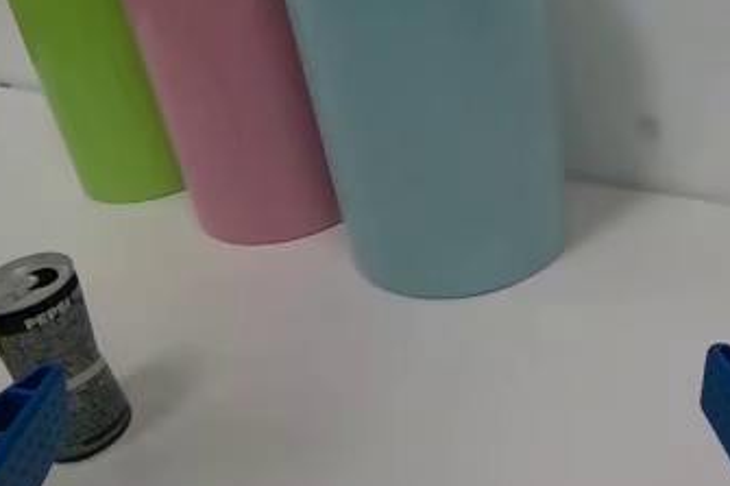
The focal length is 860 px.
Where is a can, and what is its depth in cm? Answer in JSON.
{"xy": [40, 308], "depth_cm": 41.9}
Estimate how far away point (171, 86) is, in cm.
59.9
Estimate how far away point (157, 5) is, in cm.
56.2
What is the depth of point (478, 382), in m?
0.459
